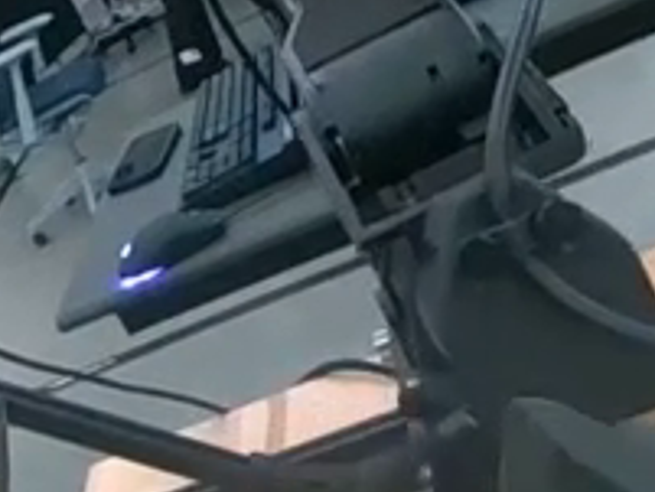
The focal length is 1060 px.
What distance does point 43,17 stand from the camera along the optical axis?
4.788 m

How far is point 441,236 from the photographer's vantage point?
1.077 feet

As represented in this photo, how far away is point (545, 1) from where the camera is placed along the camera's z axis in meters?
1.037

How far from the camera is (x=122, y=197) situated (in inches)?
52.28

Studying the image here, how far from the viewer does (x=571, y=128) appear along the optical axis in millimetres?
365

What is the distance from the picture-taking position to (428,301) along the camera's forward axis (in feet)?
1.090

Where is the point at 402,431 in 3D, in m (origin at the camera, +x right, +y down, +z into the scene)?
(0.050, 0.133, 0.766)

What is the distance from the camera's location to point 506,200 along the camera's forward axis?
1.045ft

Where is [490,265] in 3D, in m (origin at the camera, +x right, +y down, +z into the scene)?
(0.045, 0.006, 0.311)

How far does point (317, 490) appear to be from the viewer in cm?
74.3

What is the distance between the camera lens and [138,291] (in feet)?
3.539

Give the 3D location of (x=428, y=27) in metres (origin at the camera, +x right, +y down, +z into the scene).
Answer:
(0.034, -0.078, 0.390)
